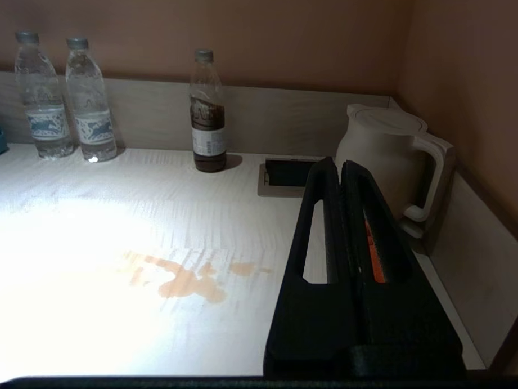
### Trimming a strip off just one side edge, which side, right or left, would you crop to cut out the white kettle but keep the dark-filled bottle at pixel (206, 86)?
Right.

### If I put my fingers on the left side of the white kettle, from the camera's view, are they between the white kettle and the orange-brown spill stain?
Yes.

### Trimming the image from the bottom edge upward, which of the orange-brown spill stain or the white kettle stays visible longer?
The white kettle.

